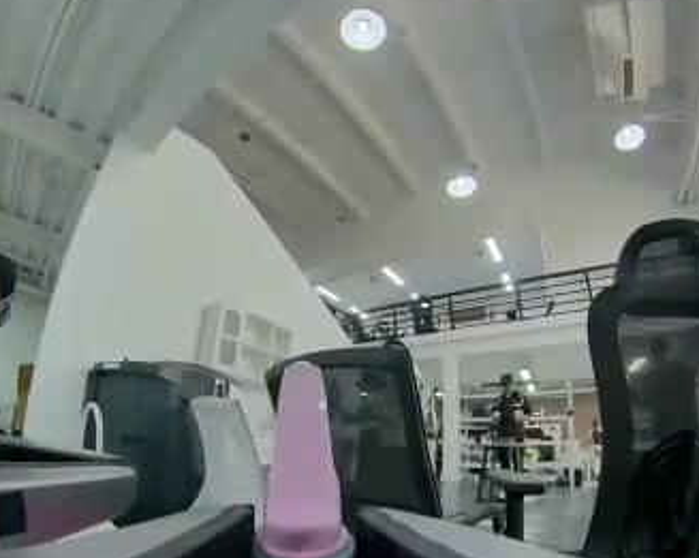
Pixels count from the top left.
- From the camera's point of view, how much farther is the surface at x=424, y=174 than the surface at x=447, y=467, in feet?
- 6.1 feet
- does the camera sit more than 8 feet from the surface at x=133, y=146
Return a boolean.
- false
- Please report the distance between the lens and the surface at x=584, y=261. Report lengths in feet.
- 15.3 feet
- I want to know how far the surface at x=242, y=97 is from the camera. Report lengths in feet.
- 15.9 feet
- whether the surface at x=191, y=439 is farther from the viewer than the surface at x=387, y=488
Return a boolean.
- true
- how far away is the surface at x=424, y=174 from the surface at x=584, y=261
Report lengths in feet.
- 10.4 feet
